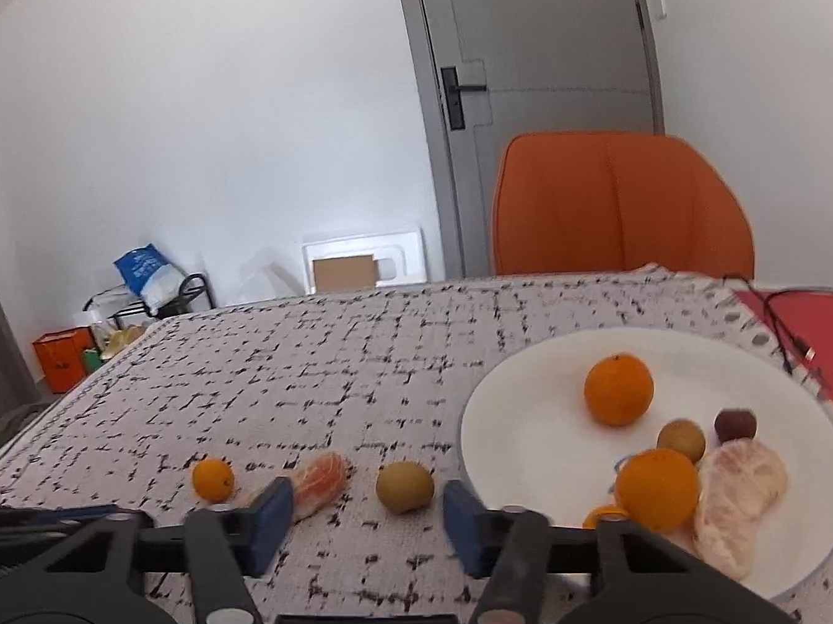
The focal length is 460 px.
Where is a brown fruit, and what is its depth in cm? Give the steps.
Position in the image: (404, 487)
Opposite edges: (375, 493), (434, 481)
Apparent size = sqrt((434 - 375)**2 + (493 - 481)**2) = 60 px
True size ~ 2.9 cm
Depth = focal length * true size / apparent size = 460 * 2.9 / 60 = 22.2 cm
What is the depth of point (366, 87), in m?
1.408
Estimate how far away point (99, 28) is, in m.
1.348
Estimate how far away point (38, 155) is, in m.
1.692
